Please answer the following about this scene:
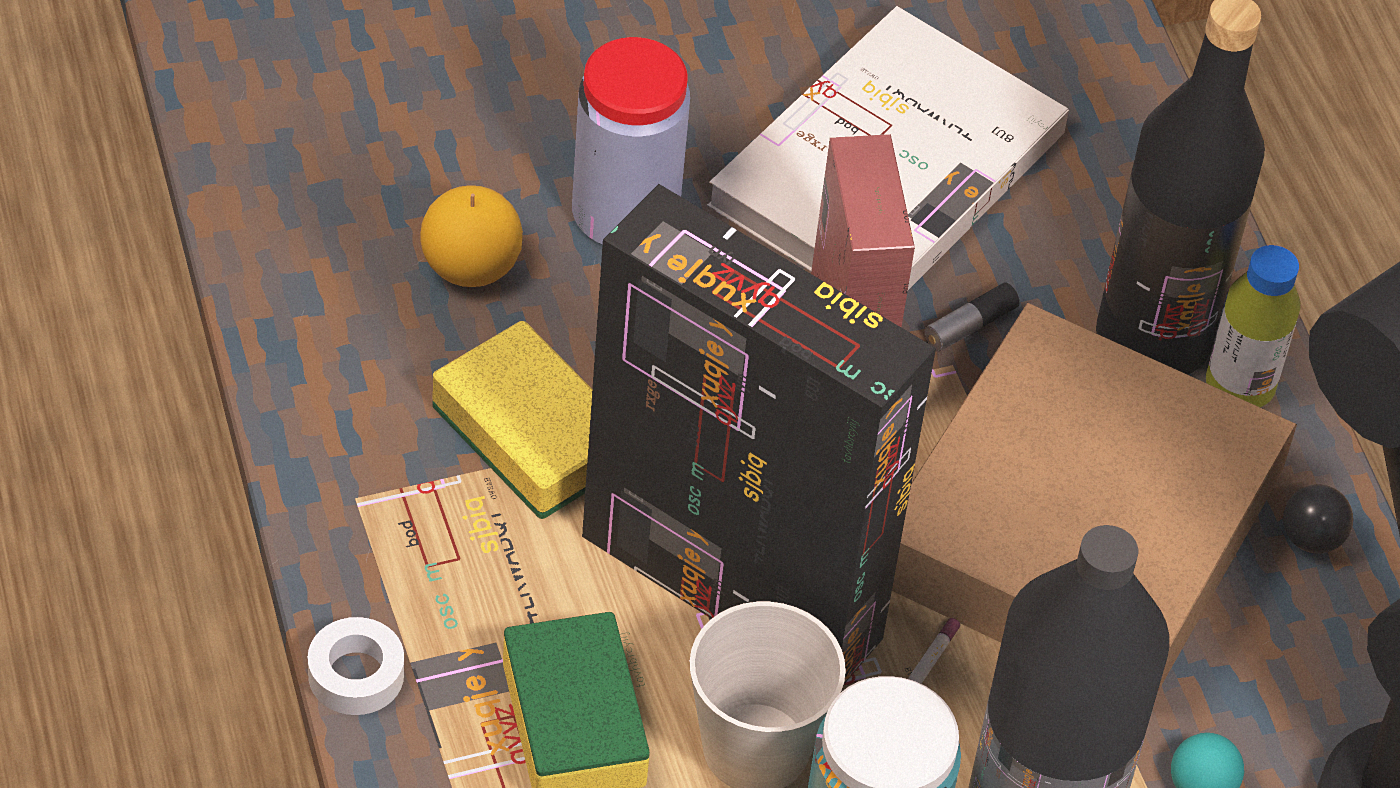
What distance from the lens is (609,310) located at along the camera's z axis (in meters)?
2.181

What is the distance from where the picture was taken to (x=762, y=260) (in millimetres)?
2136

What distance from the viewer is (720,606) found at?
231.5 cm

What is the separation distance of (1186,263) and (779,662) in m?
0.365

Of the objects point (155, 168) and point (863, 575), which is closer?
point (863, 575)

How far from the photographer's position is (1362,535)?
2403mm

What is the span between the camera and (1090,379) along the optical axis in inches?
94.41

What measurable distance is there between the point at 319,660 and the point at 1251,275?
0.618 m

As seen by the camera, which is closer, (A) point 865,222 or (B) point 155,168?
(A) point 865,222

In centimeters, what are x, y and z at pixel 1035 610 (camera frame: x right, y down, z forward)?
(17.7, 11.4, 203.9)

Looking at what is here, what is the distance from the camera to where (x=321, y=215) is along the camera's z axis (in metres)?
2.507

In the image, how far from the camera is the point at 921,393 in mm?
2128

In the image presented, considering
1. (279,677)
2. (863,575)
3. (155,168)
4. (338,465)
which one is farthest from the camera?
(155,168)

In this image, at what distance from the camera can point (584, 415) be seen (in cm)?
237.7

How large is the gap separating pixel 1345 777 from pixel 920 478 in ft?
1.021

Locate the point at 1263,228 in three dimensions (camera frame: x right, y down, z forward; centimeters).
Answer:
(49.8, -14.6, 341.0)

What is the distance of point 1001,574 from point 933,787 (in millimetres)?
218

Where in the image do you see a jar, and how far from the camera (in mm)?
[628, 131], 2411 mm
